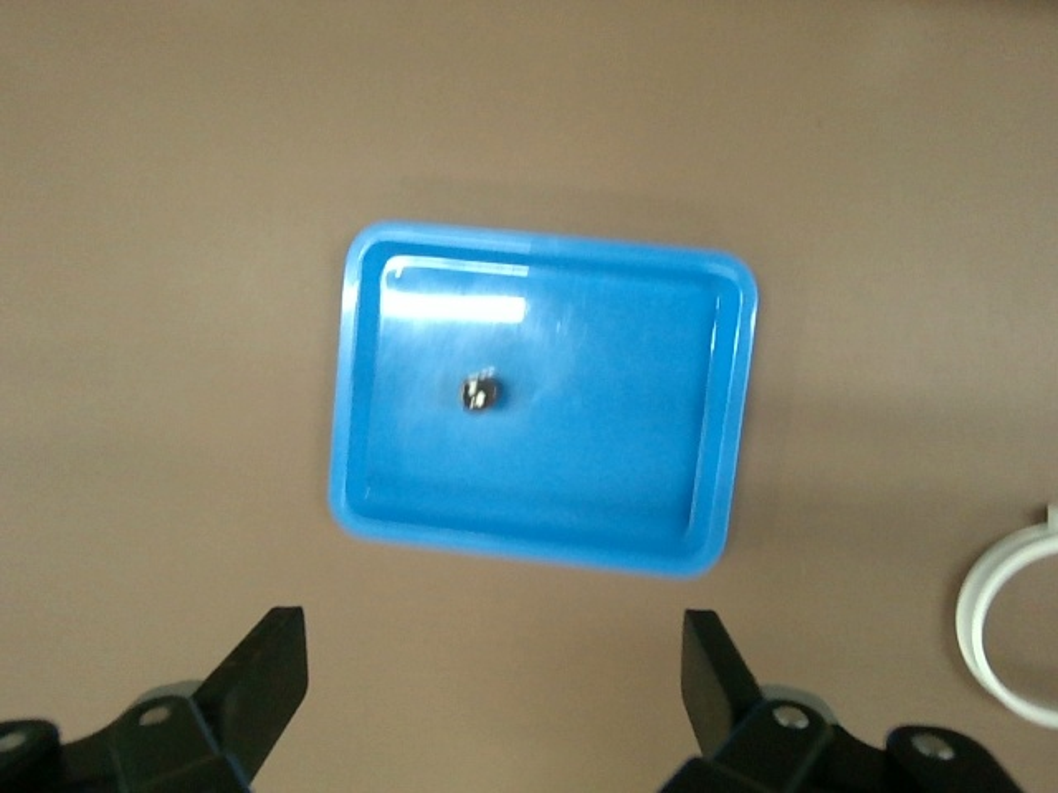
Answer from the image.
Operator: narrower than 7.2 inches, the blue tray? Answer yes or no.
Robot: No.
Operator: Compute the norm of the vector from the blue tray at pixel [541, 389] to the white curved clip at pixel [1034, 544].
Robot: Approx. 16.6 inches.
